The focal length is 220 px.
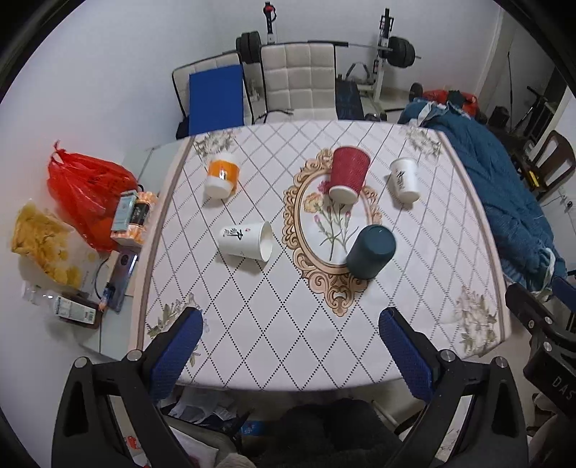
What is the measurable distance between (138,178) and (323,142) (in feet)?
1.906

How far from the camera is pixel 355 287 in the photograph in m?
0.387

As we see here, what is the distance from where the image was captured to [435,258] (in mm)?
393

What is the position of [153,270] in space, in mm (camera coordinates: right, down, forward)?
(-303, 57, 428)

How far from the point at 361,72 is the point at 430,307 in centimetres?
228.3

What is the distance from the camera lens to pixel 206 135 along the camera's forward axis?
60.4 cm

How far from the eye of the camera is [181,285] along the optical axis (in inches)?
16.14

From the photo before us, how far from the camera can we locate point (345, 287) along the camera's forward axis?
0.387 m

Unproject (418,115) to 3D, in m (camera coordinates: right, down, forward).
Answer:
(0.956, -0.954, 1.228)

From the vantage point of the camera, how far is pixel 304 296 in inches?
15.22

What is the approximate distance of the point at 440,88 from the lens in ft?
5.301

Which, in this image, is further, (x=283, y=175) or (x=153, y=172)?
(x=153, y=172)

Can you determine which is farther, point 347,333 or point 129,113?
point 129,113

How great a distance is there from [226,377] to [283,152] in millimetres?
525

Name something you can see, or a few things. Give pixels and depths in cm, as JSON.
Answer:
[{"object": "teal cup", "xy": [371, 251], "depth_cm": 30.6}]

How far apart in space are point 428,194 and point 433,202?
2.6cm

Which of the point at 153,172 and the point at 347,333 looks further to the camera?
the point at 153,172

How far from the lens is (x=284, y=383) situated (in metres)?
0.323
